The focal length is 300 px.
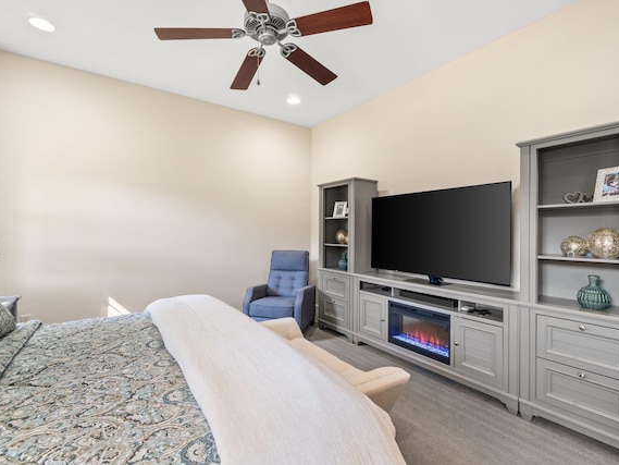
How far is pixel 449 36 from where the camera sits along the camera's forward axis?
2.61 metres

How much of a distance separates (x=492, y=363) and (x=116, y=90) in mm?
4518

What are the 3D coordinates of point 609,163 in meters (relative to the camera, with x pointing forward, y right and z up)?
(2.05, 2.05, 0.47)

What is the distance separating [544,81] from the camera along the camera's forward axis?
242 cm

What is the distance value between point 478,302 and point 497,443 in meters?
0.94

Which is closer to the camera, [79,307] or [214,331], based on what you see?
[214,331]

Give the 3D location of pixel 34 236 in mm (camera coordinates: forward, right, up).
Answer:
(2962, -2718, -43)

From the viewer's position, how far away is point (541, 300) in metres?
2.22

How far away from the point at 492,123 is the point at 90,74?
410cm

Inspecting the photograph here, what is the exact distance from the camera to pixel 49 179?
119 inches

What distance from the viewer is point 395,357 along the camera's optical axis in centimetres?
310

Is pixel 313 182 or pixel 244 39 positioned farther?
pixel 313 182

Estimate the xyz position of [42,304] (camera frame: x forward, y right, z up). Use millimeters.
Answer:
(3019, -2682, -723)

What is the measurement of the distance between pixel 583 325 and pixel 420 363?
129cm

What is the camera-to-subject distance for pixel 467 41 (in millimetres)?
2690

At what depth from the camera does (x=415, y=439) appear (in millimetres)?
1884

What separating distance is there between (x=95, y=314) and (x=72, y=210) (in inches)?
44.4

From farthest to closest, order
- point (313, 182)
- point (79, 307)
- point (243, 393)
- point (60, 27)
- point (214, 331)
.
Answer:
point (313, 182) → point (79, 307) → point (60, 27) → point (214, 331) → point (243, 393)

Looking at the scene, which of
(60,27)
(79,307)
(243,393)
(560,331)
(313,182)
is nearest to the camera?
(243,393)

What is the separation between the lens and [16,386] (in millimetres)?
1120

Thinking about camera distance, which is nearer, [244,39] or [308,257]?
[244,39]

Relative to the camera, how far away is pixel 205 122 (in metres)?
3.92

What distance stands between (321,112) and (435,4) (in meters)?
2.17
